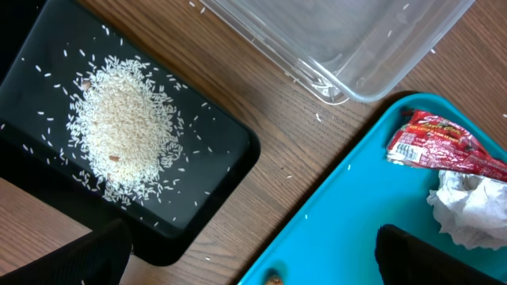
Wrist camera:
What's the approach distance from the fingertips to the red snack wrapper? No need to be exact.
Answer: 17 centimetres
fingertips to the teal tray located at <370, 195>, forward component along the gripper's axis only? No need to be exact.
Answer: 18 centimetres
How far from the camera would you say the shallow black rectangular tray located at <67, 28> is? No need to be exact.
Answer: 26 centimetres
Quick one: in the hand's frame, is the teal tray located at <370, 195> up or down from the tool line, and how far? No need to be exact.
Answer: down: 12 centimetres
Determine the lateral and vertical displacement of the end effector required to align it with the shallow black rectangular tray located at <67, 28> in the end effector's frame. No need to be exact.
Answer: left: 19 centimetres, up: 6 centimetres
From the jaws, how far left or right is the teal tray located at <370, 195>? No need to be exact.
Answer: right: 14 centimetres
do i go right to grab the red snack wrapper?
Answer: yes
